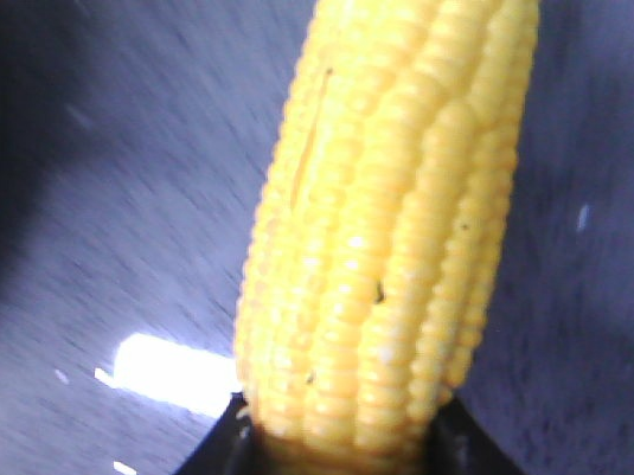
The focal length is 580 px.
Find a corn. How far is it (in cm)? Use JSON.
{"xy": [376, 248], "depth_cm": 8.9}
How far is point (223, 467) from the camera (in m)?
0.081
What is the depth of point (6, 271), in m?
0.229
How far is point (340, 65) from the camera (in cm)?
9.3
